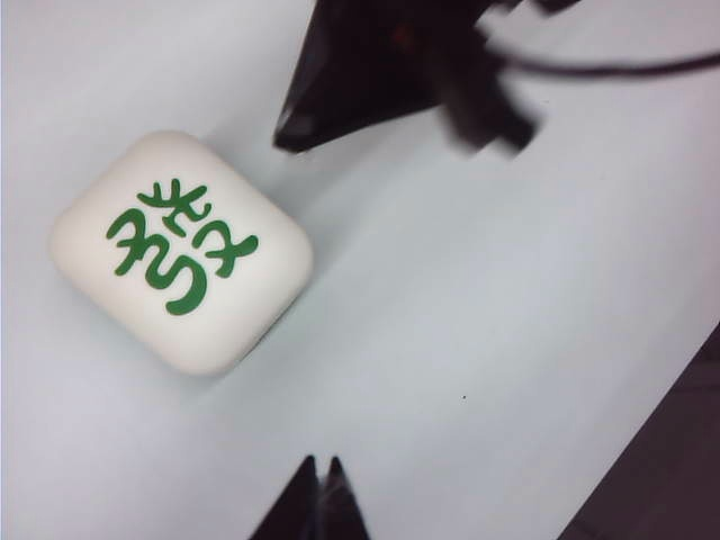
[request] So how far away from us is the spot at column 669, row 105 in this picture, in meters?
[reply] about 0.345 meters
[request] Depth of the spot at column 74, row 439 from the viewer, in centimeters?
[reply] about 26.2 centimeters
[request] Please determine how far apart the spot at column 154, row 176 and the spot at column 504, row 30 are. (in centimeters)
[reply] about 24.3 centimeters
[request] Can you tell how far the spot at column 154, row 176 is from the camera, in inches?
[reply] about 9.0 inches
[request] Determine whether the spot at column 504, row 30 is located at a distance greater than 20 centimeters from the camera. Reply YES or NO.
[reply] YES
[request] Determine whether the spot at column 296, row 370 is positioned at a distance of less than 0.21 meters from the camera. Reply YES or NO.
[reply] NO
